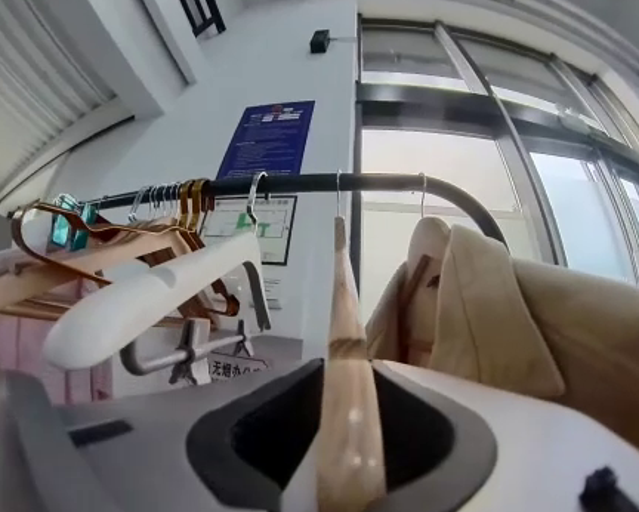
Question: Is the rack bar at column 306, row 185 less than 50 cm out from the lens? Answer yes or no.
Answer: yes

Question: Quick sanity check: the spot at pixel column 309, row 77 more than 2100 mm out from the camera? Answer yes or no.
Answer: no

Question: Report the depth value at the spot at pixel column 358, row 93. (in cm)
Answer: 120.1

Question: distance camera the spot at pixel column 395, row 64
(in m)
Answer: 1.594

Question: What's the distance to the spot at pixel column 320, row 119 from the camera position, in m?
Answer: 0.765

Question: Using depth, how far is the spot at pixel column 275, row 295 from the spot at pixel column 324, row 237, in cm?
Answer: 19.4

